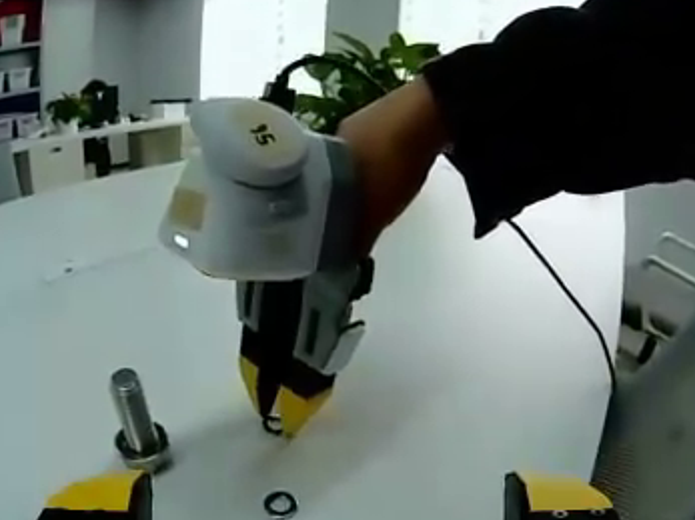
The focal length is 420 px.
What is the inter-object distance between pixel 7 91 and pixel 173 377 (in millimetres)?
5905

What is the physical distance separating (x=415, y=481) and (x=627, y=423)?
190mm

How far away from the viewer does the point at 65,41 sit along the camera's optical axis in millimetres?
4337

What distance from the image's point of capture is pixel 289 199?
0.155 meters

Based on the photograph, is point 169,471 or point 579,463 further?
point 579,463

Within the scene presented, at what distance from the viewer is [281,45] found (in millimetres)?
3734

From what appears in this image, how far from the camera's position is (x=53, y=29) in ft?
13.516

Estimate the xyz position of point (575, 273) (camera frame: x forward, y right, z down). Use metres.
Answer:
(0.597, 0.358, 0.014)

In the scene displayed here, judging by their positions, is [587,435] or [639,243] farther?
[639,243]

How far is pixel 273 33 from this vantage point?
375.1 cm

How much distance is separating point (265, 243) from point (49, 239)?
0.617m

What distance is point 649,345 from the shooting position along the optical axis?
1.167 metres

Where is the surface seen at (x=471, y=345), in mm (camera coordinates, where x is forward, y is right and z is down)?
(387, 119, 79)

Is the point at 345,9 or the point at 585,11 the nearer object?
the point at 585,11

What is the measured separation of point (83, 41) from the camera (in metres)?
4.554

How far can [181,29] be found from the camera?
457.9cm

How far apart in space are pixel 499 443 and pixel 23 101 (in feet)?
20.153
